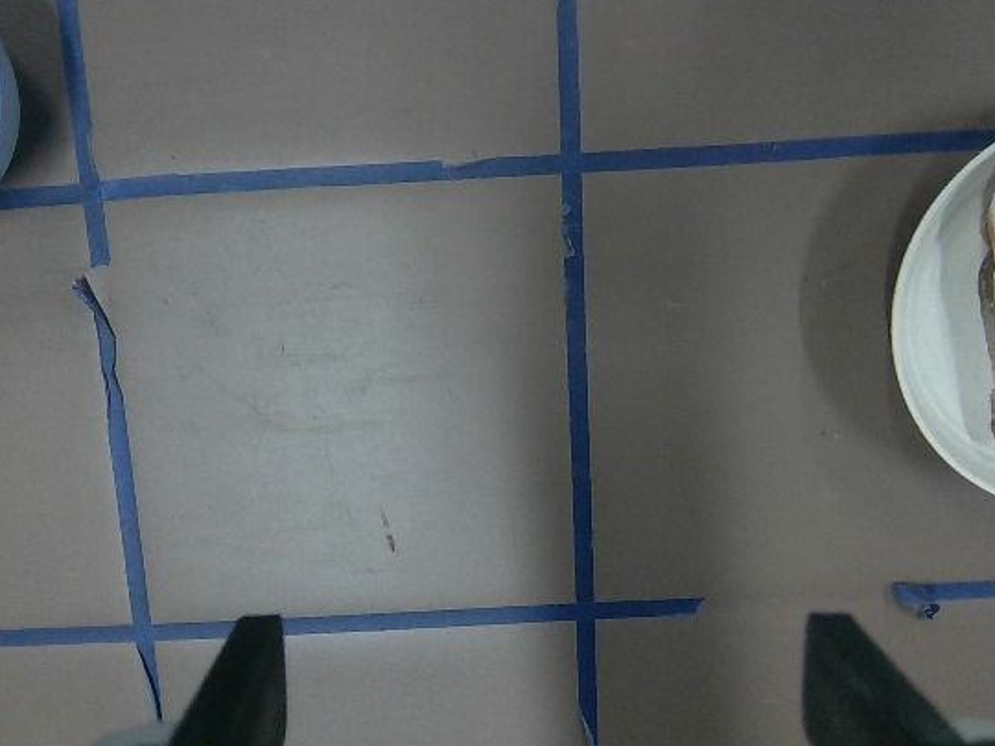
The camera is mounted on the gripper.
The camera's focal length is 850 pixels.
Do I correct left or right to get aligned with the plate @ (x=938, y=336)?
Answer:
For the plate @ (x=938, y=336), it's right.
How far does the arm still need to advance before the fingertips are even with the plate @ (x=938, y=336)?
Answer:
About 27.6 centimetres.
